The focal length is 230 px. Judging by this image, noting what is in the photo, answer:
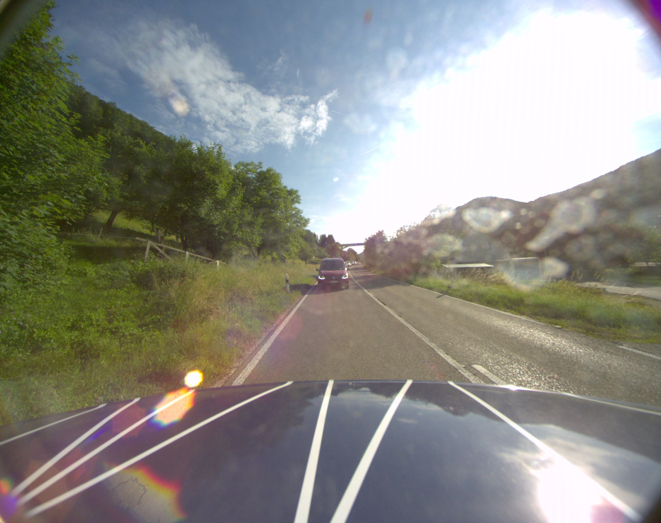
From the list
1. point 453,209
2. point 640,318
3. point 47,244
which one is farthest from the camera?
point 453,209

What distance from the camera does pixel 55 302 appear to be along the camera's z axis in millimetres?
5565

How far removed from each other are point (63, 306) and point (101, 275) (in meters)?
3.13

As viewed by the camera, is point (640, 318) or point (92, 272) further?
point (92, 272)

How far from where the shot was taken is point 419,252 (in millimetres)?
19219

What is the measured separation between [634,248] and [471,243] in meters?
18.7

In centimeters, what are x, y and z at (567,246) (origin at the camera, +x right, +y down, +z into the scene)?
(3404, -255, 3353)

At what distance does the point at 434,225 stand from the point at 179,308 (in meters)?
23.1

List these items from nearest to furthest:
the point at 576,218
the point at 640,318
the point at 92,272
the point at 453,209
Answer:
the point at 640,318 < the point at 92,272 < the point at 453,209 < the point at 576,218

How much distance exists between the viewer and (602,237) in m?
30.8

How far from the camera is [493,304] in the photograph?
746 cm

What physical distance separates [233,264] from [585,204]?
45.8 metres

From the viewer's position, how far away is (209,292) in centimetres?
811

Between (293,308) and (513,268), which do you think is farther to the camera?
(513,268)

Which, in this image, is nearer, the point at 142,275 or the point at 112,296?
the point at 112,296

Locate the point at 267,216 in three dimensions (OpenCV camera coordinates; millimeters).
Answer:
(-6863, -5072, 24929)

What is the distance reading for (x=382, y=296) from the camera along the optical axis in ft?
34.3

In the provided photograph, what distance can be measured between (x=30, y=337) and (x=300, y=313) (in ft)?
18.4

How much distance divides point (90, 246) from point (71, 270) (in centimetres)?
853

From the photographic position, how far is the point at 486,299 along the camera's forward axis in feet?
26.1

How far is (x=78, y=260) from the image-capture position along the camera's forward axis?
9049mm

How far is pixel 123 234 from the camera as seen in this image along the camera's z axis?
1953 cm

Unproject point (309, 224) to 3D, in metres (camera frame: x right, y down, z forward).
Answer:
(-2.74, -4.80, 28.52)
